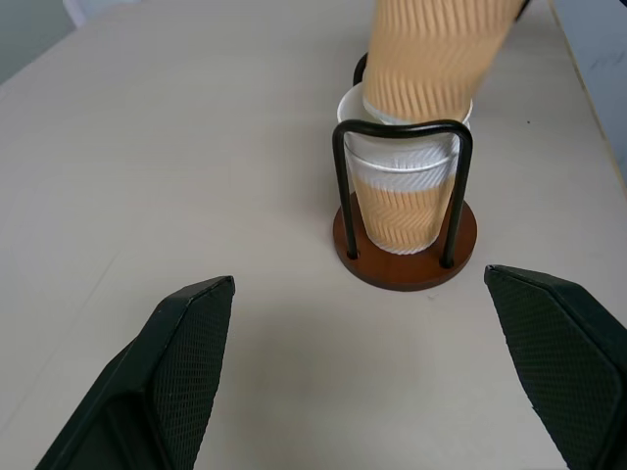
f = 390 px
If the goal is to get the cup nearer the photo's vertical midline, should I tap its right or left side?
Right

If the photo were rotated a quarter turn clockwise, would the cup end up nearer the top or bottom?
Bottom

